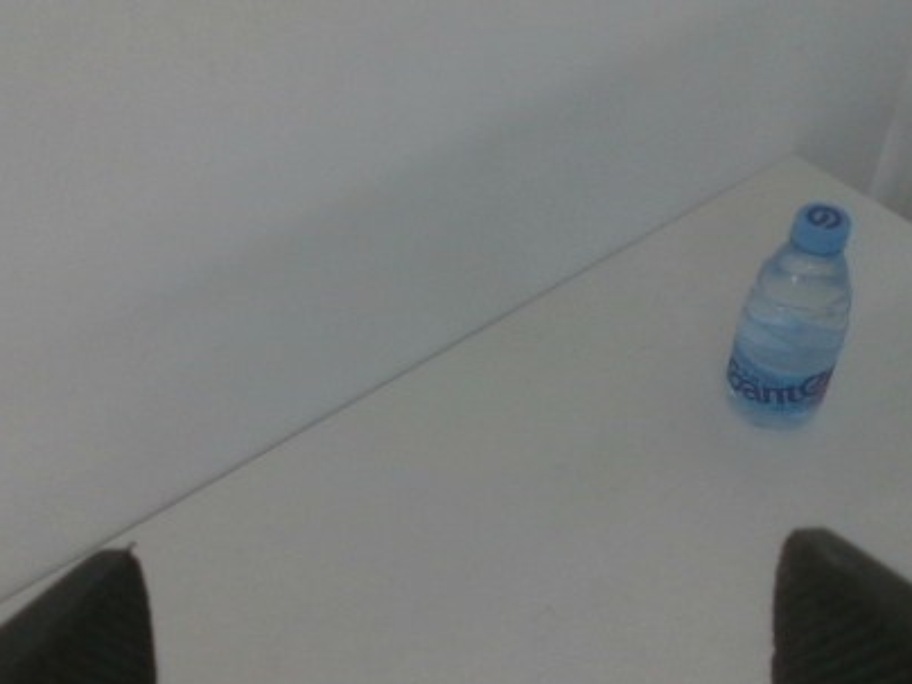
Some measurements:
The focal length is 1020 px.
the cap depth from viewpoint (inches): 23.7
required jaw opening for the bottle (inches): 2.4
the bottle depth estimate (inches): 24.1
